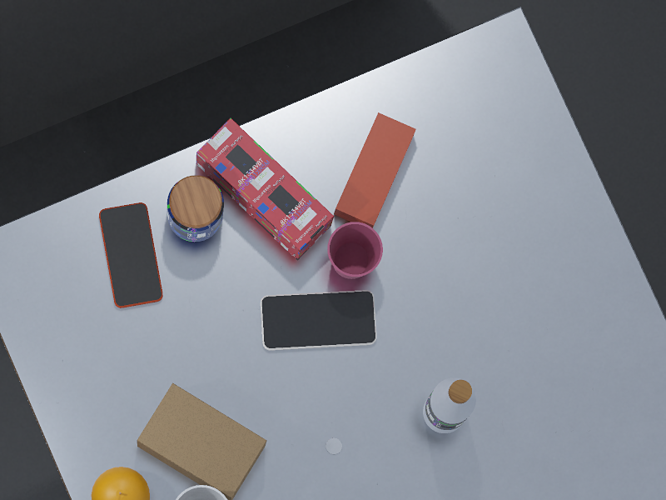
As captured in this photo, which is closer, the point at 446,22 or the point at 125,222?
the point at 125,222

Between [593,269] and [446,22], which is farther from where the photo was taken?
[446,22]

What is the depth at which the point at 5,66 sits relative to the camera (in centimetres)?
434.9

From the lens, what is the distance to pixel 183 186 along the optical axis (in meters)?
3.957

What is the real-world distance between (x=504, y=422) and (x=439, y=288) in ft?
0.684

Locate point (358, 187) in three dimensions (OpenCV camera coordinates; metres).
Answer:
(0.036, -0.087, 4.036)

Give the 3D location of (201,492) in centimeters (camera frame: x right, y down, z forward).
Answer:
(-17.9, 32.8, 390.8)

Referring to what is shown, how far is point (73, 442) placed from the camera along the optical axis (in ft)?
13.097

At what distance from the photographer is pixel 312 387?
4.025 metres

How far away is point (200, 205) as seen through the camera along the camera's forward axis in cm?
395.4

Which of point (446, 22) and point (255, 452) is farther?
point (446, 22)

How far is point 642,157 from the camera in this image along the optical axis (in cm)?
490.3

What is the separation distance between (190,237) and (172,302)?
95 millimetres

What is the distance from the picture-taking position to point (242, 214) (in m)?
4.062

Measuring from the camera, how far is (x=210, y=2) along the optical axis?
4.511 metres

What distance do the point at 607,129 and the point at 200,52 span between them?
707mm

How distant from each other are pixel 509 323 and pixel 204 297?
1.411 ft

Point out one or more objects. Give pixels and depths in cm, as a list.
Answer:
- block [375,171]: 404.1 cm
- box [264,188]: 399.0 cm
